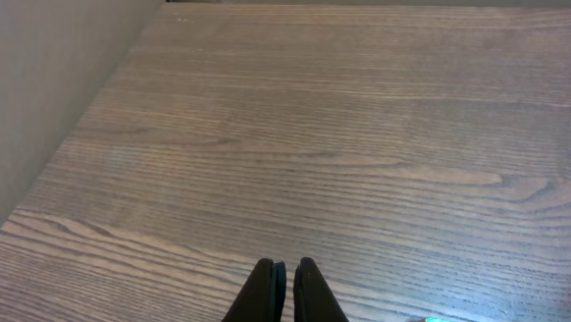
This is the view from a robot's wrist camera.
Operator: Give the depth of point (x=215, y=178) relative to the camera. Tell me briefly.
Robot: The distance between the lens and point (x=215, y=178) is 321 mm.
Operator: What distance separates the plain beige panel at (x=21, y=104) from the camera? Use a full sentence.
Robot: The plain beige panel at (x=21, y=104) is at a depth of 345 mm.
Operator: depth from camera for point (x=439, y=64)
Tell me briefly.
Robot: The depth of point (x=439, y=64) is 369 mm.
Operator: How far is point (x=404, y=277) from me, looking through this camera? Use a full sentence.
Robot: As far as I can tell, point (x=404, y=277) is 249 mm from the camera.
